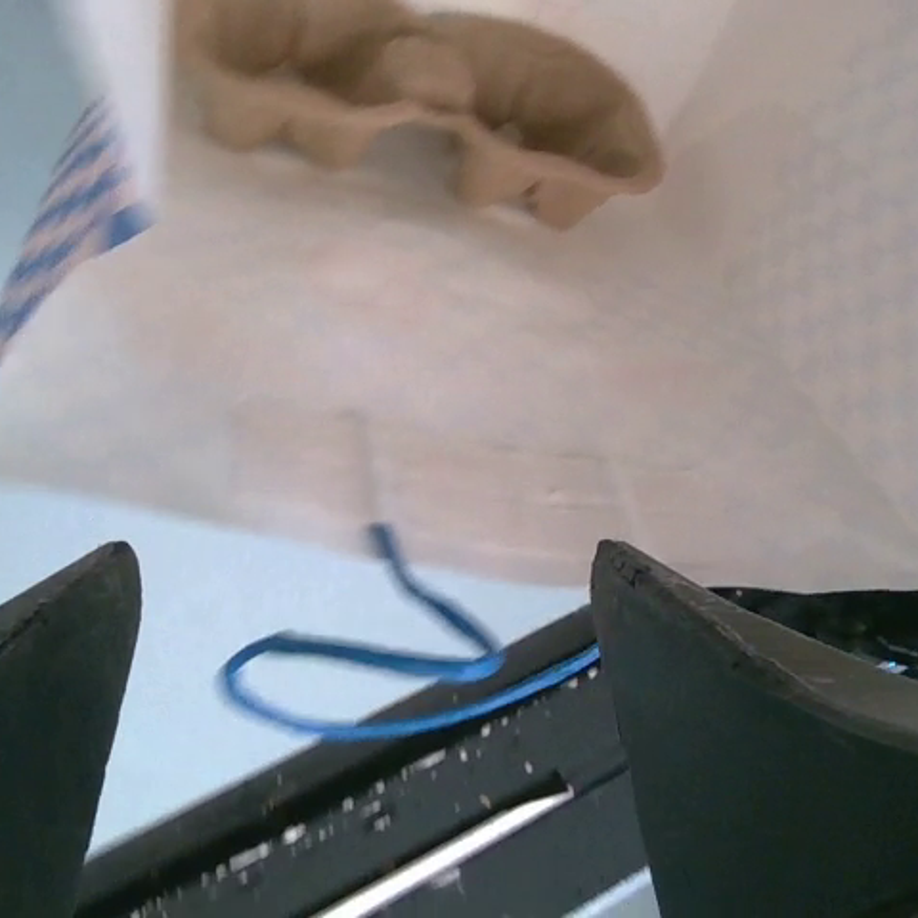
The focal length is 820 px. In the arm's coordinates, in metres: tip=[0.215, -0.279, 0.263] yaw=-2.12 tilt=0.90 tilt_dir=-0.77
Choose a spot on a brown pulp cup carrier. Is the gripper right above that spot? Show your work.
Brown pulp cup carrier: pixel (580, 157)
Spot straight below the gripper: (305, 532)
Error right in the image ≈ 0.153 m
Error up in the image ≈ 0.154 m
Image right, in the arm's axes = (cos(yaw), sin(yaw)) = (cos(-2.12), sin(-2.12)) = (-0.522, -0.853)
Image up, in the arm's axes = (-sin(yaw), cos(yaw)) = (0.853, -0.522)
Move = error right × image right + error up × image up = 0.153 × (-0.522, -0.853) + 0.154 × (0.853, -0.522) = (0.051, -0.211) m
New position = tip + move = (0.215, -0.279) + (0.051, -0.211) = (0.266, -0.490) m
Distance to move = √(0.051² + (-0.211)²) = 0.217 m
Lined up (within 0.02 m)? 0.217 ≥ 0.02, so no
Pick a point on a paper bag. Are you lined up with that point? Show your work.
Paper bag: pixel (765, 377)
Spot straight below the gripper: (305, 532)
Error right in the image ≈ 0.186 m
Error up in the image ≈ 0.048 m
Image right, in the arm's axes = (cos(yaw), sin(yaw)) = (cos(-2.12), sin(-2.12)) = (-0.522, -0.853)
Image up, in the arm's axes = (-sin(yaw), cos(yaw)) = (0.853, -0.522)
Move = error right × image right + error up × image up = 0.186 × (-0.522, -0.853) + 0.048 × (0.853, -0.522) = (-0.056, -0.184) m
New position = tip + move = (0.215, -0.279) + (-0.056, -0.184) = (0.159, -0.463) m
Distance to move = √((-0.056)² + (-0.184)²) = 0.192 m
Lined up (within 0.02 m)? 0.192 ≥ 0.02, so no
